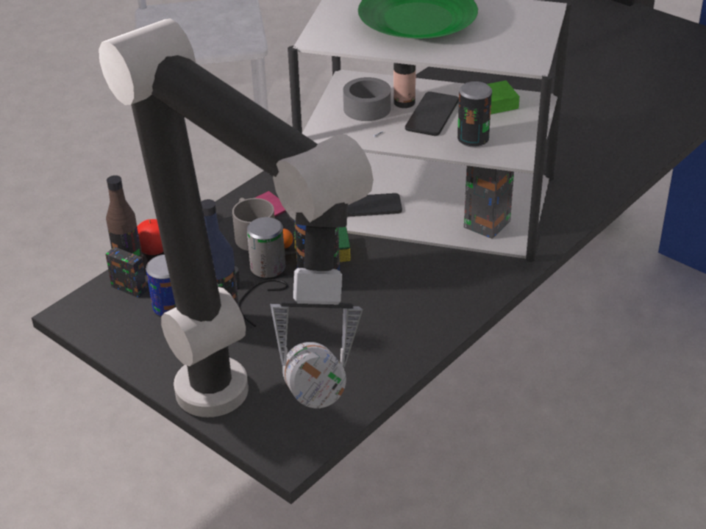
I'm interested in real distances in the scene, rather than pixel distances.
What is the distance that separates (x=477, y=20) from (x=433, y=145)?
10.50 inches

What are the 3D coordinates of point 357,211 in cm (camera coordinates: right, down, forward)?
(0.9, -11.7, 267.1)

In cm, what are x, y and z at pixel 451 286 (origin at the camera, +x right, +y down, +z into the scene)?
(20.3, 4.6, 248.8)

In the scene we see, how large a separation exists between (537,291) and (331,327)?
4.836 feet

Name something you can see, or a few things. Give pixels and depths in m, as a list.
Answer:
- phone (432, 113): 2.574 m
- bottle (404, 85): 2.572 m

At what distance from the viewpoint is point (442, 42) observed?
238.3 cm

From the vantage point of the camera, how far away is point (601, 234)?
3955 mm

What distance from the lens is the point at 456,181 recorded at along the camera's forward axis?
2.767 meters

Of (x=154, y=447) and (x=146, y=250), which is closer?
(x=146, y=250)

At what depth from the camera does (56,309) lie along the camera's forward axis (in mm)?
2457

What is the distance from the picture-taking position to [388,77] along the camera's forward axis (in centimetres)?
271.1

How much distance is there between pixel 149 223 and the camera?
255.6 centimetres

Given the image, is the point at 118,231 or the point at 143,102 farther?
the point at 118,231

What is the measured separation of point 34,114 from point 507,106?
256.0 cm

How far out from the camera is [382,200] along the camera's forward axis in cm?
270.1

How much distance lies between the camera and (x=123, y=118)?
179.91 inches

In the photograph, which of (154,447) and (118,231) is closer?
(118,231)

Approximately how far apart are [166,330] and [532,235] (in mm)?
806
